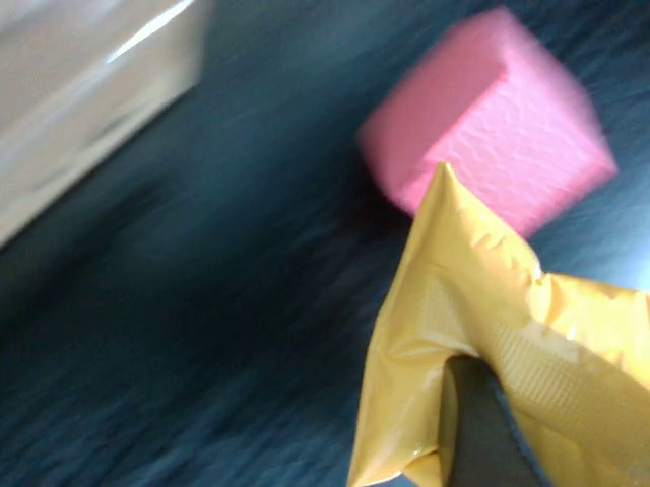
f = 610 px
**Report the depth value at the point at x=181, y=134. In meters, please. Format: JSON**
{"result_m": 0.181}

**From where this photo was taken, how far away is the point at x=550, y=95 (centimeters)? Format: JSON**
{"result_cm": 15.9}

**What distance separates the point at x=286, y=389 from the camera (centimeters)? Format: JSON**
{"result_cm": 17.3}

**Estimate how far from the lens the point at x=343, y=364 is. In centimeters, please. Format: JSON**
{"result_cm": 17.8}

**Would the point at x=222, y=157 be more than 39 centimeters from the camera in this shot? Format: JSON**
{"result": false}

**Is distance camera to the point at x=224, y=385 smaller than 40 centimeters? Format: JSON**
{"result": true}

